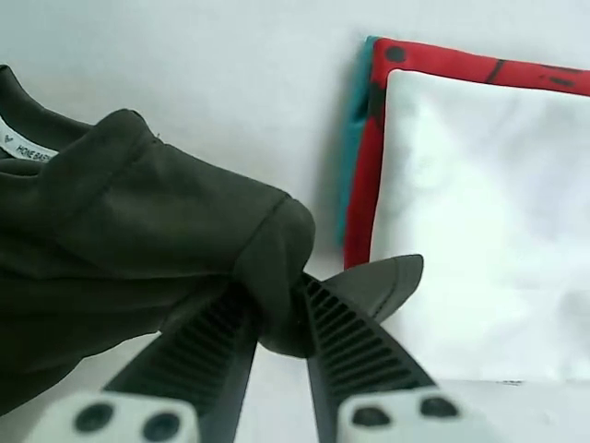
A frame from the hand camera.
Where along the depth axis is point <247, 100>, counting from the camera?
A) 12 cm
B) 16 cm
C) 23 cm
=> C
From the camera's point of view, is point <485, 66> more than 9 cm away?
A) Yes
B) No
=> A
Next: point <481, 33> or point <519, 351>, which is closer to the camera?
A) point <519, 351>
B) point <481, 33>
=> A
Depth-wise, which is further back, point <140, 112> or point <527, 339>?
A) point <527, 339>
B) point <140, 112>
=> B
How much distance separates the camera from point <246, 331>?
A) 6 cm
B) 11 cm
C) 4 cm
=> B
